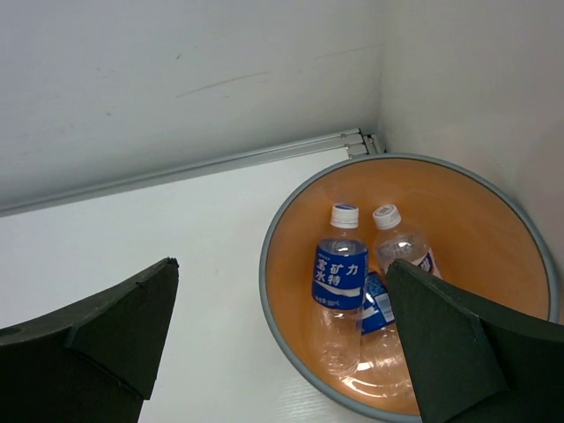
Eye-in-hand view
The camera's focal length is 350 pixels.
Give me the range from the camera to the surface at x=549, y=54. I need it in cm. 25.7 cm
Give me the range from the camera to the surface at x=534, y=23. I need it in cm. 26.6 cm
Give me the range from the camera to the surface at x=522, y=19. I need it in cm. 27.7 cm
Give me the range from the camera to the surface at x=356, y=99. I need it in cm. 67.8 cm
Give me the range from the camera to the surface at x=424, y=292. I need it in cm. 11.0 cm
